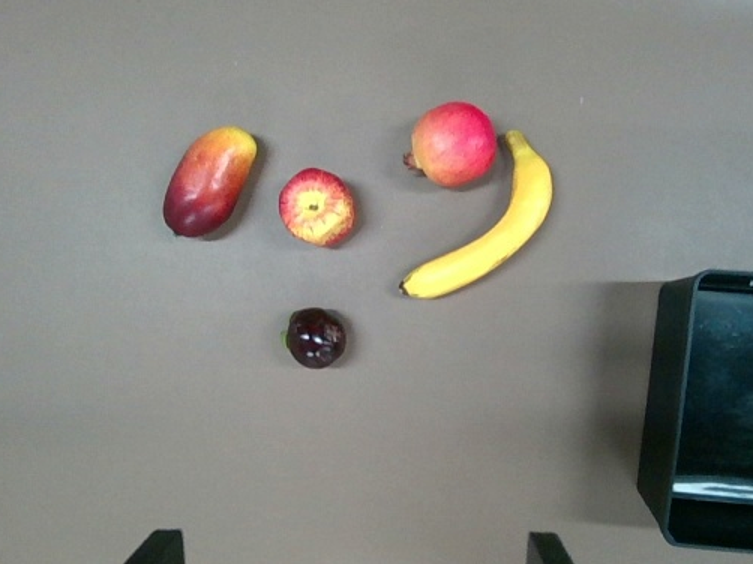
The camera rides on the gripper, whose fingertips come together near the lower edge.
Forward gap along the approach axis between gripper tips and the apple at 315,197 in mm? Answer: 390 mm.
Would you say the end effector should go up or down, in its camera view, to point directly at the yellow banana at 455,269? Answer: Up.
In order to align with the small dark red fruit at 315,336, should the arm translate left or right? Answer: Left.
What's the planar correction from the current tool axis to the apple at 315,197 in mm? Answer: Left by 61 mm, then up by 163 mm.
